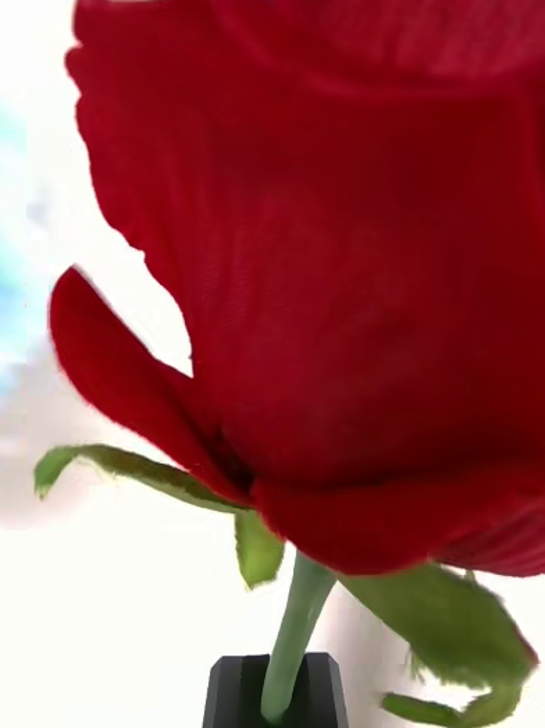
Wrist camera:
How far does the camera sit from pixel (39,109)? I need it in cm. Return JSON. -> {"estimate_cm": 17.7}
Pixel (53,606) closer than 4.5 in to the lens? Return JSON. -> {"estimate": false}
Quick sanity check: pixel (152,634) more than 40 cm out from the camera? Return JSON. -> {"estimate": false}
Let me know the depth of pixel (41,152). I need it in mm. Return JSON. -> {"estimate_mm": 179}
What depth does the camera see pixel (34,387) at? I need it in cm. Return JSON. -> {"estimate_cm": 18.9}
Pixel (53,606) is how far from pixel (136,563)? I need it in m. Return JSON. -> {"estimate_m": 0.036}
